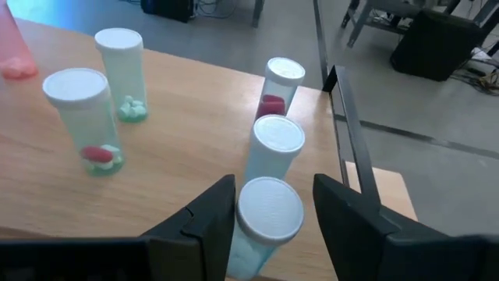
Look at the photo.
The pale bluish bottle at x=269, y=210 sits 0.020 m from the gripper's fingertips.
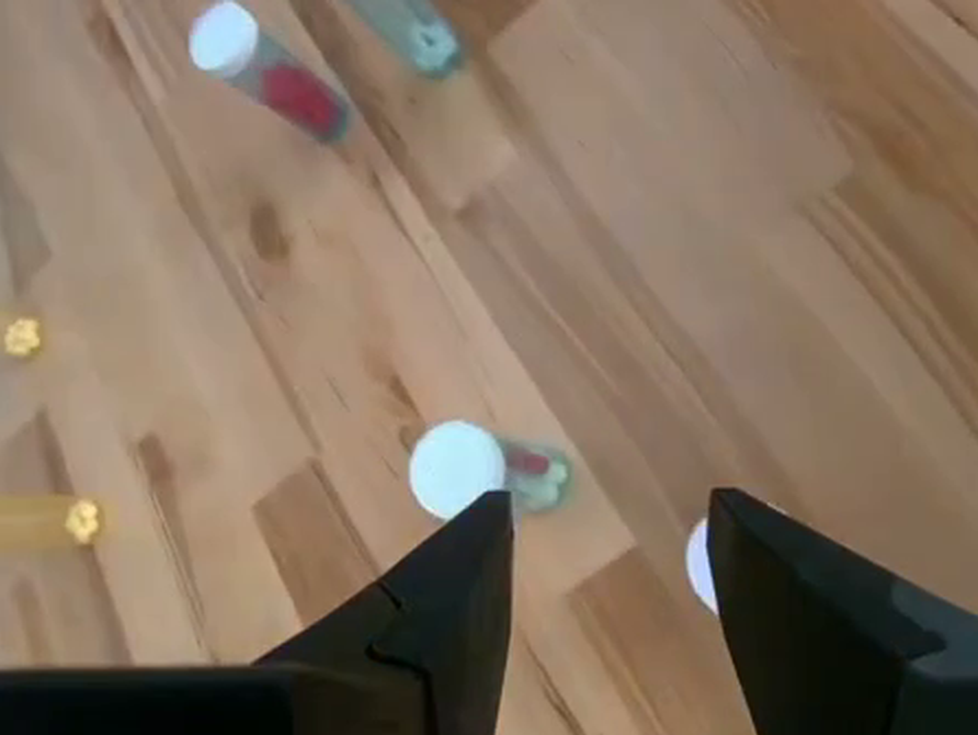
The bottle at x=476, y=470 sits 0.088 m from the gripper's fingertips.
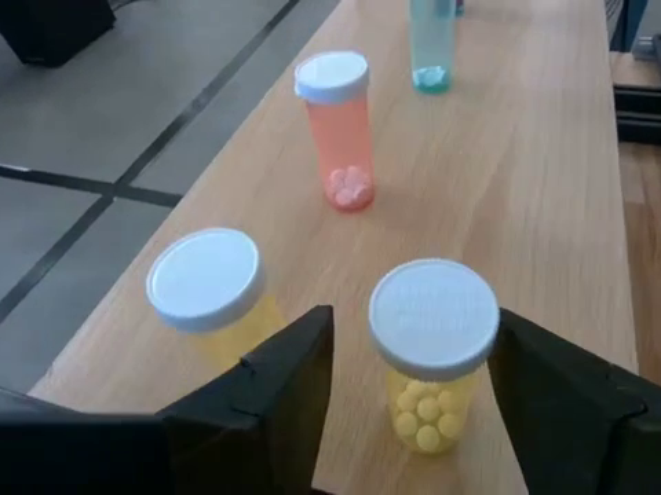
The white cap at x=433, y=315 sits 0.023 m from the gripper's fingertips.
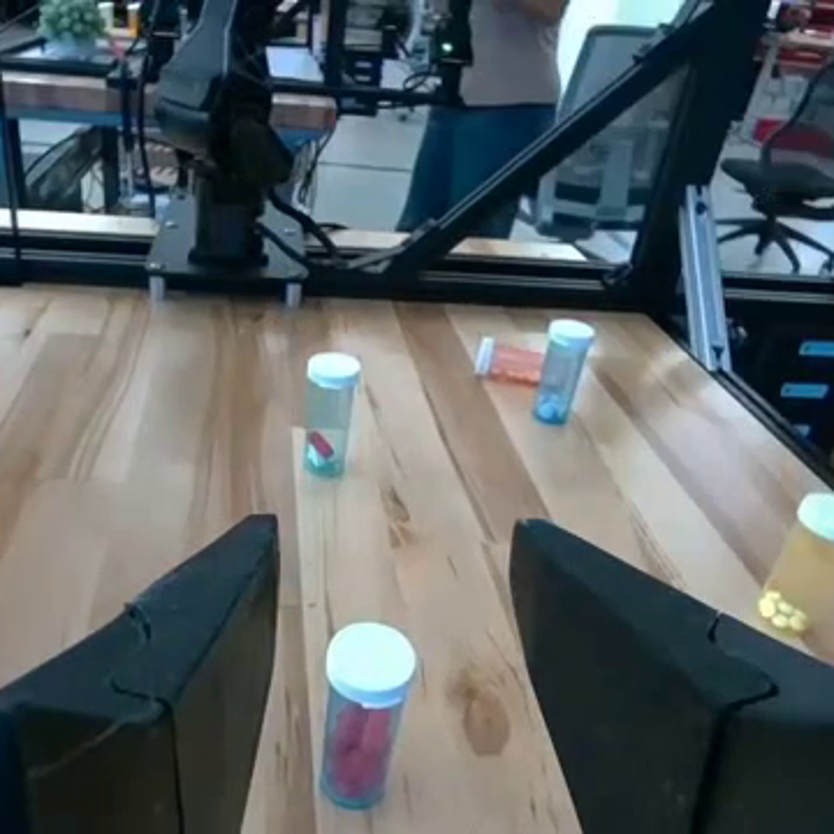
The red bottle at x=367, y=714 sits 0.127 m from the gripper's fingertips.
